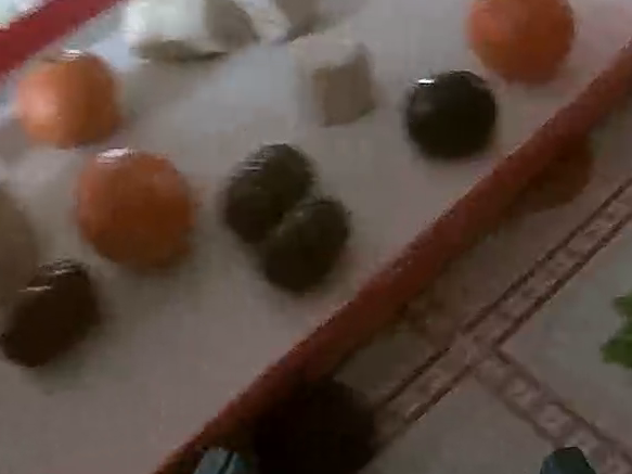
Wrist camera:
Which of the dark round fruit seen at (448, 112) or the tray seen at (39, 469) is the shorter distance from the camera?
The tray
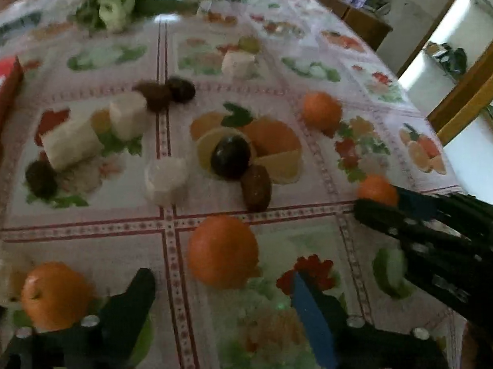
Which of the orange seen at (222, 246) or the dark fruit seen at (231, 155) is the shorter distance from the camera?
The orange
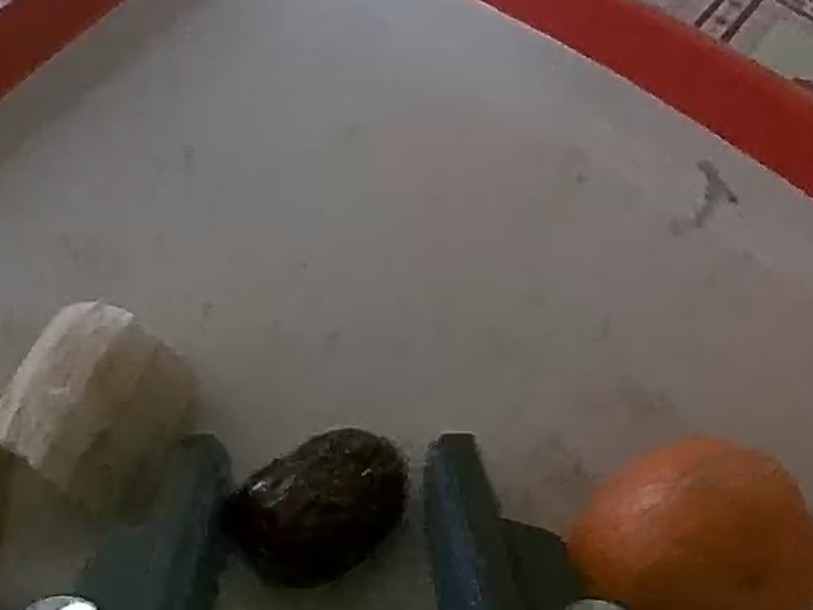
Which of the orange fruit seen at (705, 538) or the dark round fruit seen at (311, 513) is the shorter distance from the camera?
The orange fruit
